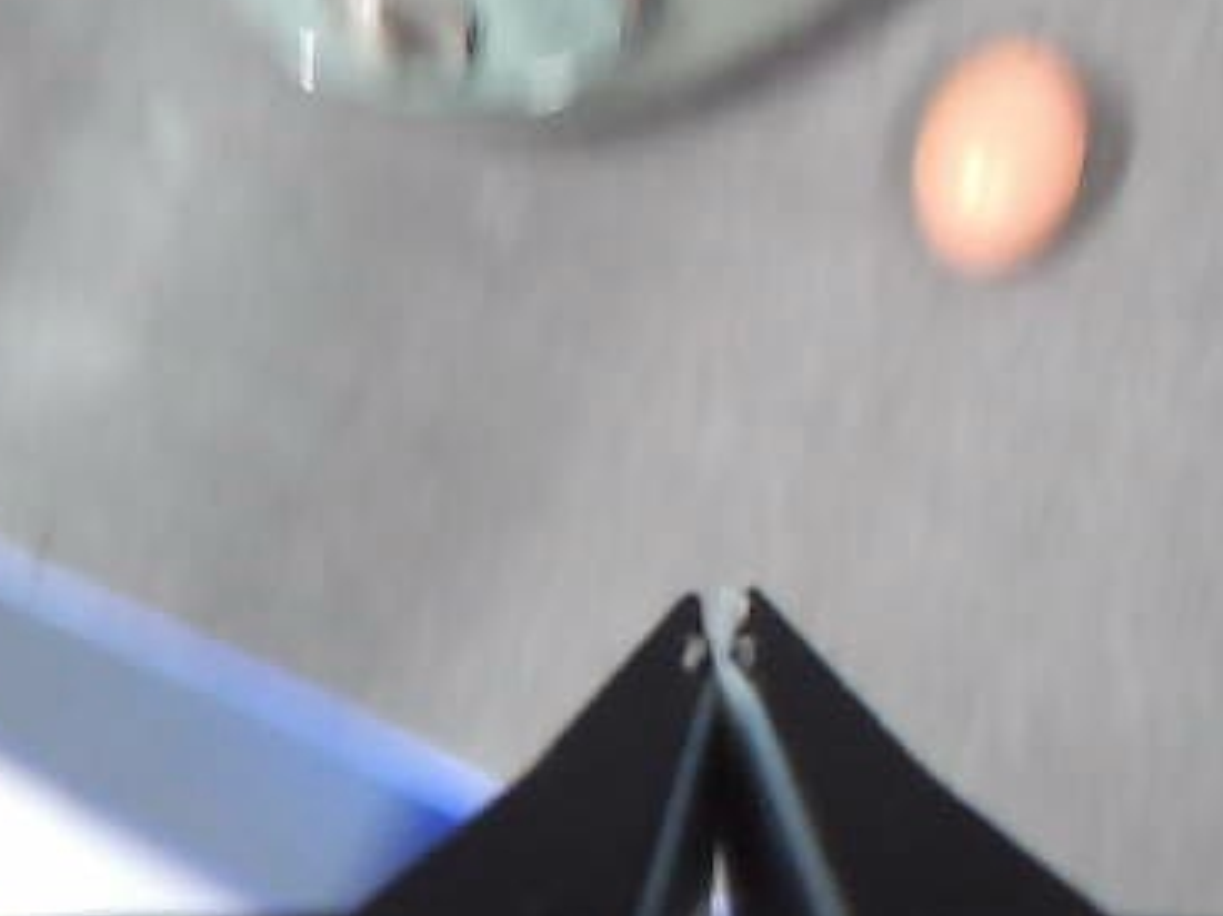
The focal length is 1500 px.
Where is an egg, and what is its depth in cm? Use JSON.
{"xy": [1004, 151], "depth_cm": 37.5}
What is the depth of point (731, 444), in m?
0.402
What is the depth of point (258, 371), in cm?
45.6
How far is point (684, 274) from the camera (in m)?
0.428
